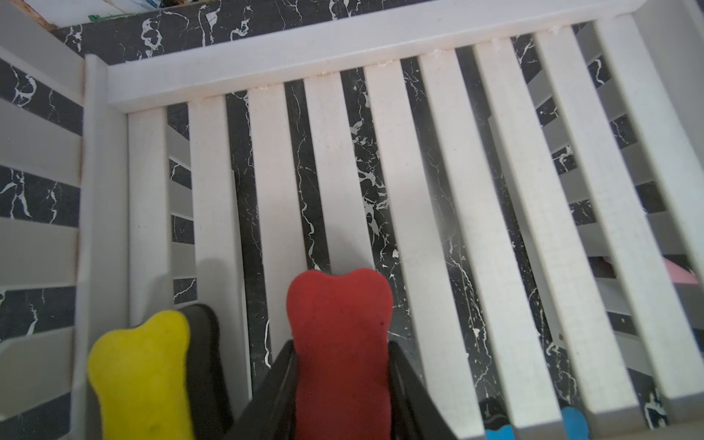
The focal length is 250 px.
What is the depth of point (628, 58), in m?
0.121
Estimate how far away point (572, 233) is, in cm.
10.8
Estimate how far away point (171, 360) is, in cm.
8.7
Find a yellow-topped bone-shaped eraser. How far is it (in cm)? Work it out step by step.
Location: (138, 358)
Opposite edges: (88, 378), (185, 374)
Size in pixels = sqrt((185 - 88)^2 + (378 - 374)^2) = 97 px
Physical size ≈ 3.5 cm
Distance = focal length * physical size / size in pixels = 250 * 3.5 / 97 = 9.0 cm
